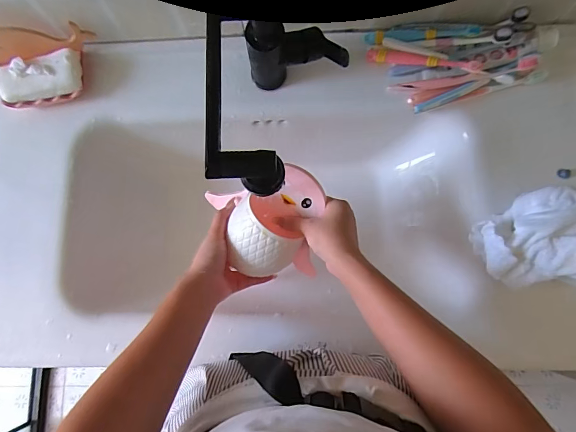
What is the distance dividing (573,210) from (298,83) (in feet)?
1.245

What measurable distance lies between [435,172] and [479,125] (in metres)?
0.086

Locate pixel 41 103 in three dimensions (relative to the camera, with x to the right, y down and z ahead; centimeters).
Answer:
(-35.0, -16.0, 52.8)

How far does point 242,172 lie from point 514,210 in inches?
13.80

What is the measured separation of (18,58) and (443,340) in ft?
2.051

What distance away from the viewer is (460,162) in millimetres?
563

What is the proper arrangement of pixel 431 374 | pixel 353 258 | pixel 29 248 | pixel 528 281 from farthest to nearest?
pixel 29 248
pixel 528 281
pixel 353 258
pixel 431 374

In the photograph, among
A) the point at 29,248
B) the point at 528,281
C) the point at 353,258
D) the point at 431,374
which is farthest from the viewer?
the point at 29,248

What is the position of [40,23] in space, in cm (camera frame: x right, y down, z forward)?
(-34.1, -26.5, 51.2)

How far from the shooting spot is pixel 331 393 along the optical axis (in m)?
0.343

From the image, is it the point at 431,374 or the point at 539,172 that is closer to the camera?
the point at 431,374

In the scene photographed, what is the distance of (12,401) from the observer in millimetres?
1346

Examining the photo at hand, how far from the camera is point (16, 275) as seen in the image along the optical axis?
517 mm

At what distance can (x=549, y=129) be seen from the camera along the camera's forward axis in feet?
1.775

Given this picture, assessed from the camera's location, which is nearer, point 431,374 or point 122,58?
point 431,374

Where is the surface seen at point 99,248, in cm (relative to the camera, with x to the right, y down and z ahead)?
(-27.0, 4.7, 53.3)

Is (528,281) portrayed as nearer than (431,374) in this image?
No

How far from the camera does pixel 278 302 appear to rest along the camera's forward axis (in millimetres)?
525

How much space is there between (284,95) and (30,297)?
460mm

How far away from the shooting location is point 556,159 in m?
0.534

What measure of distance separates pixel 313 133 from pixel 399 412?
16.15 inches

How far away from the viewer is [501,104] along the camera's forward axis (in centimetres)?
55.1

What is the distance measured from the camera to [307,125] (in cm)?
59.8
